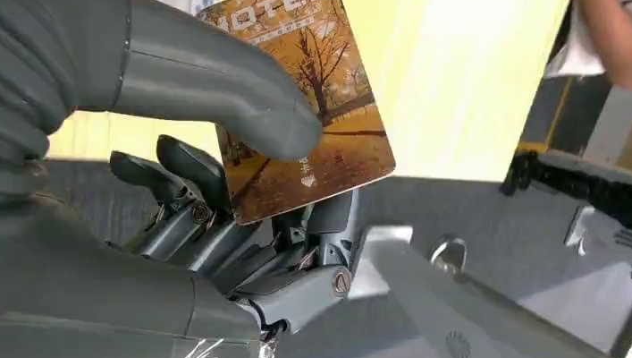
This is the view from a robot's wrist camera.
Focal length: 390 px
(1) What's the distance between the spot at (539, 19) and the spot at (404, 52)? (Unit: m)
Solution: Just about 0.215 meters.
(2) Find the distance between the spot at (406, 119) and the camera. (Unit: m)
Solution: 0.383 meters or so.
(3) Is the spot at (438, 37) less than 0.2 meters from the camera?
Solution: no
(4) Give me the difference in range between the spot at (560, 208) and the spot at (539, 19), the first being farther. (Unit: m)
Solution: Approximately 2.333 meters.
